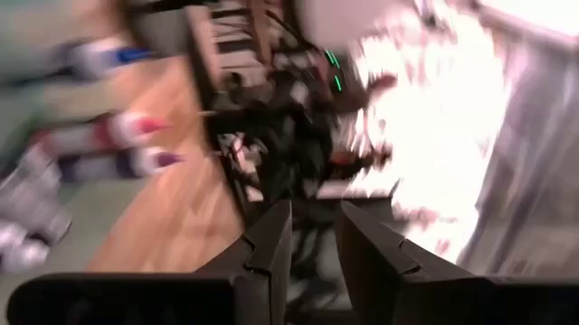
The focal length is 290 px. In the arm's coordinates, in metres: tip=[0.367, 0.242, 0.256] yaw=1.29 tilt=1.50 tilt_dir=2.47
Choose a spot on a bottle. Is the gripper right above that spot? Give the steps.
Bottle: pixel (136, 162)
Spot straight below the gripper: left of the image
Error right in the image ≈ 0.064 m
Error up in the image ≈ 0.133 m
Image right, in the arm's axes = (cos(yaw), sin(yaw)) = (cos(1.29), sin(1.29)) = (0.277, 0.961)
Image up, in the arm's axes = (-sin(yaw), cos(yaw)) = (-0.961, 0.277)
Move = error right × image right + error up × image up = 0.064 × (0.277, 0.961) + 0.133 × (-0.961, 0.277) = (-0.110, 0.098) m
New position = tip + move = (0.367, 0.242) + (-0.110, 0.098) = (0.257, 0.340) m
Length of the move = √((-0.110)² + 0.098²) = 0.147 m
Lined up (within 0.02 m)? 0.147 ≥ 0.02, so no
